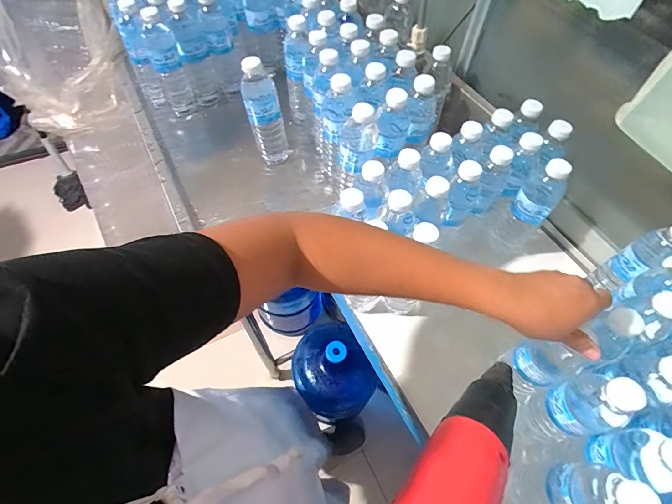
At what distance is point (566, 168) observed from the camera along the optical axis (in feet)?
1.703

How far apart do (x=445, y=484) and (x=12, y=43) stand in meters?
1.543

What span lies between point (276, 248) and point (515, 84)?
69.0cm

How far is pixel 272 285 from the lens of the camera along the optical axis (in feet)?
1.040

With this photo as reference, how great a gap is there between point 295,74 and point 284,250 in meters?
0.548

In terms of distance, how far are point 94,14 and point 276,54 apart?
0.478m

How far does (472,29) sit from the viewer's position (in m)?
0.695

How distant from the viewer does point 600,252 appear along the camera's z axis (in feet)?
2.168

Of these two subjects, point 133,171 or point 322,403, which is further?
point 133,171

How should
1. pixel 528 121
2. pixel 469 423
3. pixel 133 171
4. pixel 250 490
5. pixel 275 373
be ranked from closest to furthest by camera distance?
pixel 250 490, pixel 469 423, pixel 528 121, pixel 133 171, pixel 275 373

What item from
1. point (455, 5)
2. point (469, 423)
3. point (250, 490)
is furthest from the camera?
point (455, 5)

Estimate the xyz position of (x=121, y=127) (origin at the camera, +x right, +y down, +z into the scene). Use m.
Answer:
(-0.582, -0.337, 0.971)

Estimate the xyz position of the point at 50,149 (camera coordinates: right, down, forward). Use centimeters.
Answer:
(-147.6, -53.0, 185.3)

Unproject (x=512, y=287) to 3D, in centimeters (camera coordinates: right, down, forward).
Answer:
(15.9, 3.2, 32.4)

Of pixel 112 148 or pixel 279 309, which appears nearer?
pixel 112 148

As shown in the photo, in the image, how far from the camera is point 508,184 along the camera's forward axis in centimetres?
58.0

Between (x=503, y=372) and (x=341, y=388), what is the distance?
622mm

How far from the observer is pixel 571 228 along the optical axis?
659 mm

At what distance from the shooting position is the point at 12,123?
2037 millimetres

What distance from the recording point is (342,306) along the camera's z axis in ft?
2.014

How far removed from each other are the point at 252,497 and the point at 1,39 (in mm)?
1562

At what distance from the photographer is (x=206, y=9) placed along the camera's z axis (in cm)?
74.3

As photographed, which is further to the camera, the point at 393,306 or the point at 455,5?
the point at 455,5
